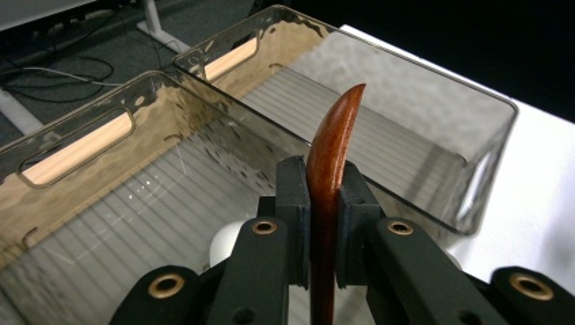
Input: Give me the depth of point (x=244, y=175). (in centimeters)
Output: 26.5 cm.
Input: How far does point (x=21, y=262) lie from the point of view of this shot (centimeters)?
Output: 21.2 cm.
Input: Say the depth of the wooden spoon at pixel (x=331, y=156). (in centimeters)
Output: 8.9 cm.
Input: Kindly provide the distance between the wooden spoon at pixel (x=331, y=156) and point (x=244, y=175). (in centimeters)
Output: 18.4 cm.
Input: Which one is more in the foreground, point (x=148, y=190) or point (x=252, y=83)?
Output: Point (x=148, y=190).
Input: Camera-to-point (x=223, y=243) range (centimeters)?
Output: 22.2 cm.
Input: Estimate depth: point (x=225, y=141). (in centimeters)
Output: 24.6 cm.
